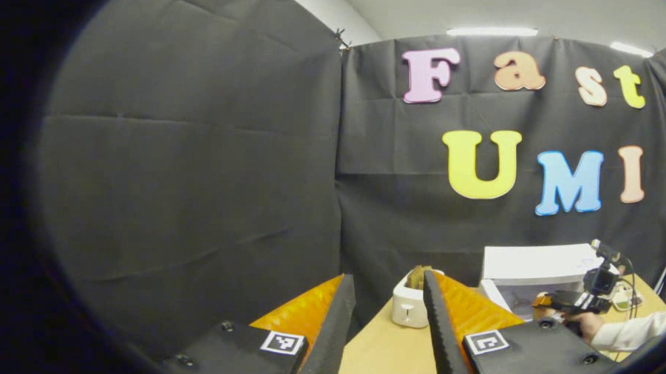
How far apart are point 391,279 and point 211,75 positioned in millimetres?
1223

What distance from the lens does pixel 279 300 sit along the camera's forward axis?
2.697 ft

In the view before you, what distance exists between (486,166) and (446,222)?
339 mm

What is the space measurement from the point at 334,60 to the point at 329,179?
2.396 feet

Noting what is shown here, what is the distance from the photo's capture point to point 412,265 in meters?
1.019

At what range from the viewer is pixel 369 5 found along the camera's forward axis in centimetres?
195.2

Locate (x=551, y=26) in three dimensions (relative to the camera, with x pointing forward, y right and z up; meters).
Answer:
(1.179, 2.413, 2.168)

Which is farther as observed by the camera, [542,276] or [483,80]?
[483,80]

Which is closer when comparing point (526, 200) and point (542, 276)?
point (542, 276)

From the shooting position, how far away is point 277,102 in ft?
2.787

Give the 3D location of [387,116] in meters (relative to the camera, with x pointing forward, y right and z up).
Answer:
(1.075, 0.256, 0.387)

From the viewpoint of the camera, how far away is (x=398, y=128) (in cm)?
104.5

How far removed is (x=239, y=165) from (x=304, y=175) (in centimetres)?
31.3

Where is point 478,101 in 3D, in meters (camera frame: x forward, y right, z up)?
(0.870, 0.656, 0.452)

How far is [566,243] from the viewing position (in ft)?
2.189

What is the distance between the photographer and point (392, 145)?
41.52 inches

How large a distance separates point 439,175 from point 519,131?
0.455 m

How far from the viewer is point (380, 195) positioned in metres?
1.072

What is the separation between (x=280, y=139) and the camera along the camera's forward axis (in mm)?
873

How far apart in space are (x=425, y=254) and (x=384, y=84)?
0.982 meters

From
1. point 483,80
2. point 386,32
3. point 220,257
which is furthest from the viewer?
point 386,32

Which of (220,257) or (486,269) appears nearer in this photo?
(486,269)

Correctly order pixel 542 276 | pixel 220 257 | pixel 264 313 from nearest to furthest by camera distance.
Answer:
pixel 542 276 → pixel 220 257 → pixel 264 313
